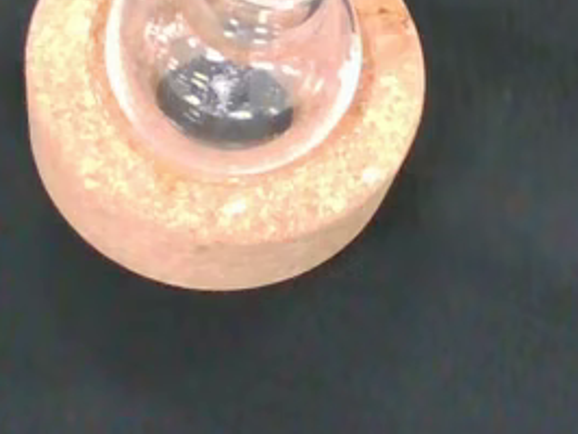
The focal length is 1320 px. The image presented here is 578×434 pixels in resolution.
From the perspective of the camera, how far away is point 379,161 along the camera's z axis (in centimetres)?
26.2

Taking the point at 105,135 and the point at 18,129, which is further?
the point at 18,129

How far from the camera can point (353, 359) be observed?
0.908ft

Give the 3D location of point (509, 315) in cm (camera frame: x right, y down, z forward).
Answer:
(4.7, 2.2, 28.5)

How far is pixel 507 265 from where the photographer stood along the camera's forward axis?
0.290m

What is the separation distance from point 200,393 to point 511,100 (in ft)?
0.326

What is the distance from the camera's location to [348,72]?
26.3cm

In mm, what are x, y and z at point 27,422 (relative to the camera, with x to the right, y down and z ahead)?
(-49, 38, 263)

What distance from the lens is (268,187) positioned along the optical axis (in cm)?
25.7

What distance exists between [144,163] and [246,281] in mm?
35

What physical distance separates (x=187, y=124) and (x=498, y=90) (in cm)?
8.6

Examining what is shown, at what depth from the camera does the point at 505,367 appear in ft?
0.921

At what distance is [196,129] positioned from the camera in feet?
0.840

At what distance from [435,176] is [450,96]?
0.069 ft

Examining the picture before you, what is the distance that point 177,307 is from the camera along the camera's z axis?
0.276m

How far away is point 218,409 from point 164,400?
0.011 m

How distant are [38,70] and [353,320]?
0.081 m

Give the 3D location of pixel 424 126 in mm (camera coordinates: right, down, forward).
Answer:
(31, -20, 300)

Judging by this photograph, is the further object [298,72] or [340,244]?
[340,244]

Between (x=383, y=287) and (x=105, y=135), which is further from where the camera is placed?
(x=383, y=287)

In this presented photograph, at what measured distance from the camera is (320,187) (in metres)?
0.258
